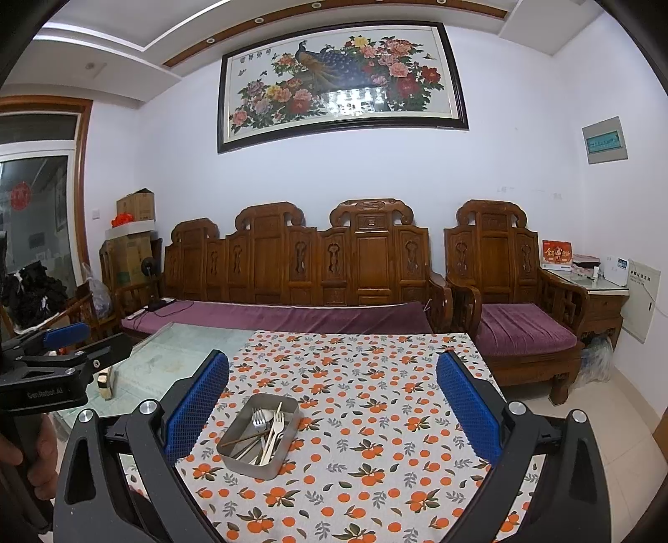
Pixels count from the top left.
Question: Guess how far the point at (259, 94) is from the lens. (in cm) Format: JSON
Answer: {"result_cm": 149}

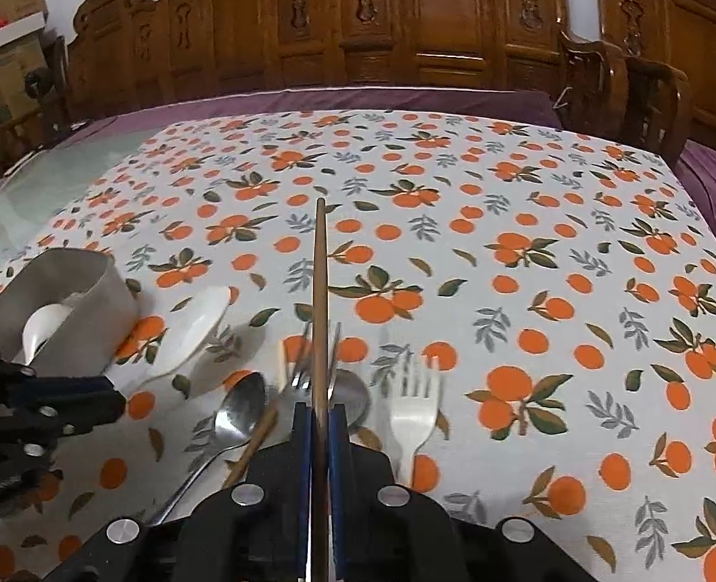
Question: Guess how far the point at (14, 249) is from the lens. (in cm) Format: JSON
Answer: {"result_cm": 42}

